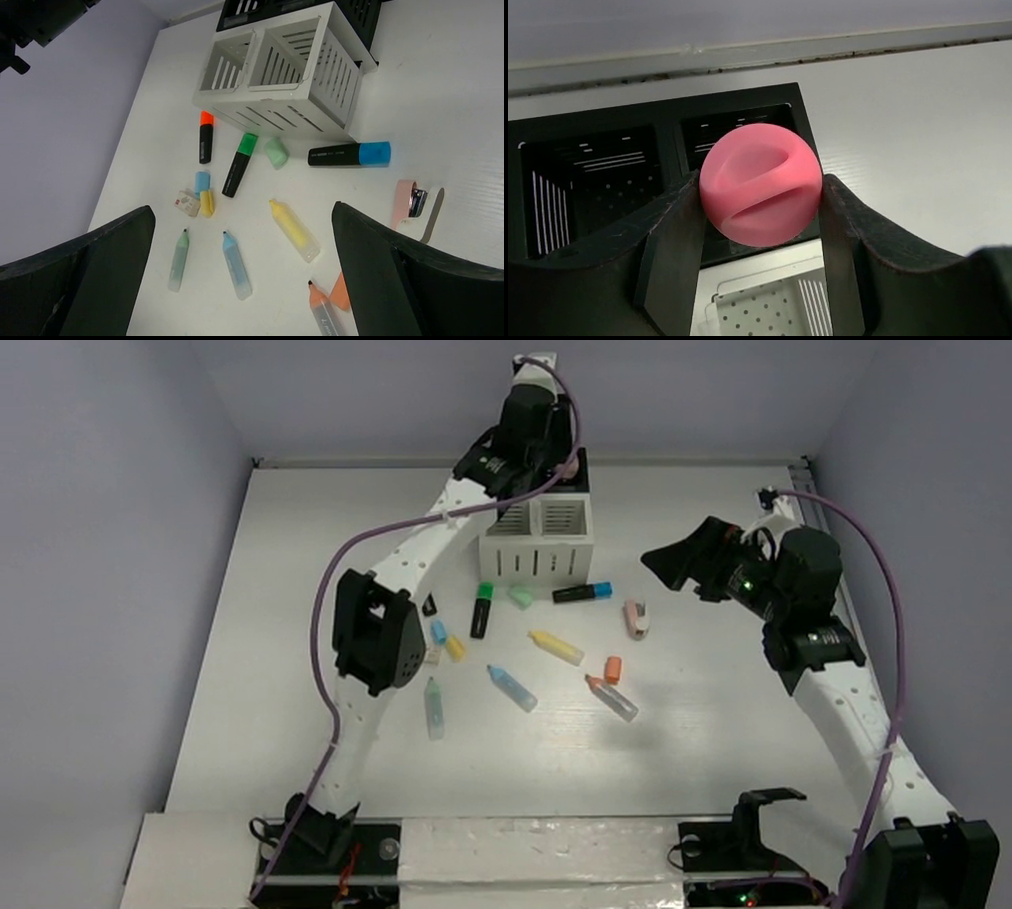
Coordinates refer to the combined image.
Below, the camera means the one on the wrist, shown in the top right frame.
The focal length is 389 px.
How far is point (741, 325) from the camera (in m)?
0.314
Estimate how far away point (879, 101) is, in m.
0.441
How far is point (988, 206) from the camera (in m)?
0.431
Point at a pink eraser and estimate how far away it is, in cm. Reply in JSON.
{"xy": [760, 177], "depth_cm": 12.4}
